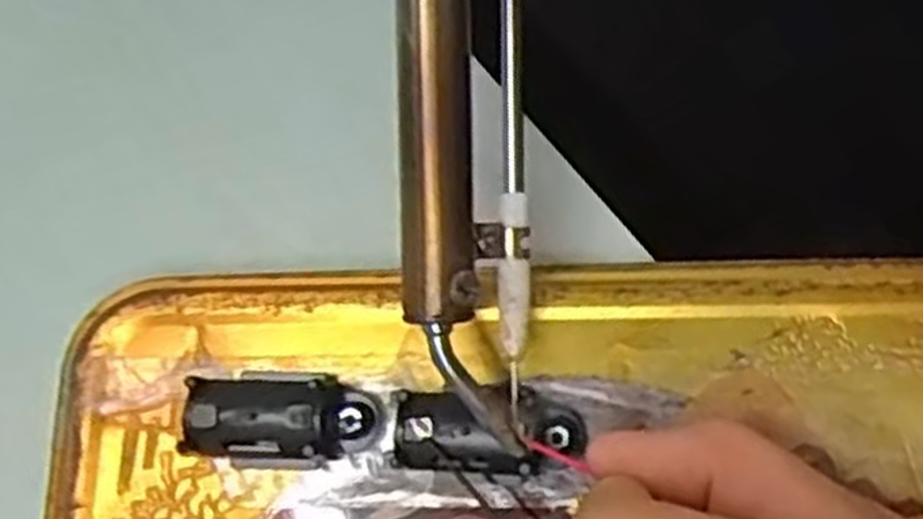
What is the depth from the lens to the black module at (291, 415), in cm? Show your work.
Opposite edges: (180, 420), (379, 420)
Real span parallel to the image plane ≈ 3.8 cm
Apparent span = 379 − 180 = 199 px
Focal length ≈ 1080 px
Distance = focal length × real span ÷ apparent span = 1080 × 3.8 ÷ 199 = 20.6 cm
